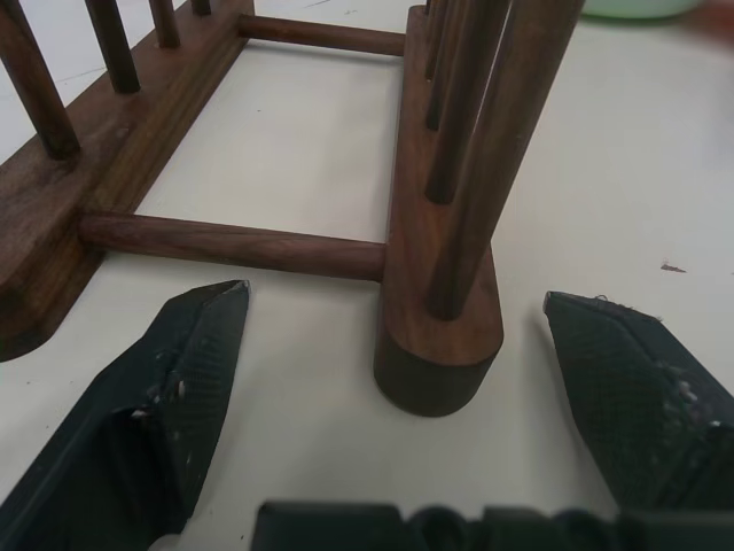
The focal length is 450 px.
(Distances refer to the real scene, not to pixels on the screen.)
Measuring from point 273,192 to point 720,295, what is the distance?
0.132 meters

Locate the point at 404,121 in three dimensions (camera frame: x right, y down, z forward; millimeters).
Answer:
(11, -46, 132)

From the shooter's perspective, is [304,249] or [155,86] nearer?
[304,249]

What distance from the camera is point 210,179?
144 mm

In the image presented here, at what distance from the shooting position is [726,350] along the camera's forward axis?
11.1cm

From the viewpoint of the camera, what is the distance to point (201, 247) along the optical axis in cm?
10.7

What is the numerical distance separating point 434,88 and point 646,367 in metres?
0.092

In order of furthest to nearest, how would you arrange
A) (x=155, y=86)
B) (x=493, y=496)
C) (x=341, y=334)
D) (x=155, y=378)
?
(x=155, y=86)
(x=341, y=334)
(x=493, y=496)
(x=155, y=378)

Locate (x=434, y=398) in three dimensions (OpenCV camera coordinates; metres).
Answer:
(0.013, 0.024, 0.089)

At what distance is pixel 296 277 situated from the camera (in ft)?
0.381

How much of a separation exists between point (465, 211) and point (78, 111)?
0.127 m

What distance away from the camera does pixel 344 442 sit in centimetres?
9.1

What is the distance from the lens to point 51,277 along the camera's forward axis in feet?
0.332

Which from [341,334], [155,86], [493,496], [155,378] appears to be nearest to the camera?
[155,378]

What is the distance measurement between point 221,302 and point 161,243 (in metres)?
0.033

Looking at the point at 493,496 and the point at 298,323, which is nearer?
the point at 493,496

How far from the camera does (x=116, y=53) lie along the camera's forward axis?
0.131 meters

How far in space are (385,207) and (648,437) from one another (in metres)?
0.094

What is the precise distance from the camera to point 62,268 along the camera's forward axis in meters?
0.104

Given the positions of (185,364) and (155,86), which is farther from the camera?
(155,86)

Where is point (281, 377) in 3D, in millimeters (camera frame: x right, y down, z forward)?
(-18, 22, 99)

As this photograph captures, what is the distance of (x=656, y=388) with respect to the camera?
6.6 centimetres

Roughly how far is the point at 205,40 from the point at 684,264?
0.185 meters
